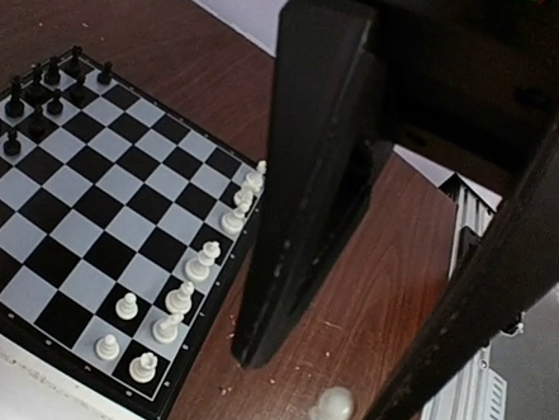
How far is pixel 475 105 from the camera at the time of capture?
3.59 inches

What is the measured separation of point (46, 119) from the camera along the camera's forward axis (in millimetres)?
345

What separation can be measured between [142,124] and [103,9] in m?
0.246

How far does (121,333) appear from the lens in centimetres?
27.5

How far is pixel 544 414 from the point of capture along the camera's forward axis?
0.455m

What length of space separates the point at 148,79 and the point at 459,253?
47.2 centimetres

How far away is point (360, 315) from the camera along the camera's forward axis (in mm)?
415

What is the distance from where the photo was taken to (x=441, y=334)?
0.070 m

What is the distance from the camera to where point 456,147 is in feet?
0.357

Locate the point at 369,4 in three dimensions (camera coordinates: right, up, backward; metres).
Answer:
(0.017, 0.040, -0.075)

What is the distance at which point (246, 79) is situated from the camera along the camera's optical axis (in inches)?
22.32

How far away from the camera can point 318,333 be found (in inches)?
14.87

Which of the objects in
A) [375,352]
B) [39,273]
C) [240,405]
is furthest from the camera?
[375,352]

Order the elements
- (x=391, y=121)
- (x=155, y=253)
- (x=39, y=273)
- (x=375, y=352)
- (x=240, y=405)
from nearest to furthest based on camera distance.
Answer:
(x=391, y=121) → (x=39, y=273) → (x=240, y=405) → (x=155, y=253) → (x=375, y=352)

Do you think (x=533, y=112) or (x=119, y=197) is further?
(x=119, y=197)

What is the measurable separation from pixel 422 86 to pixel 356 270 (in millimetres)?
364

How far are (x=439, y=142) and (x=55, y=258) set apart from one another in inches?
10.76

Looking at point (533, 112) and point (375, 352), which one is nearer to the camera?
point (533, 112)

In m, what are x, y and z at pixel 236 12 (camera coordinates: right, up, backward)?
(-0.074, 0.334, -0.669)

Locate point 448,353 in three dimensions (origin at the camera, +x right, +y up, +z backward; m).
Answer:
(0.030, -0.026, -0.070)

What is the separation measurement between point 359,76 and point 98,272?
0.271 metres

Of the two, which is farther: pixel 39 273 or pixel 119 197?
pixel 119 197

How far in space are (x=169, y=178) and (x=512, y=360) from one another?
0.484m
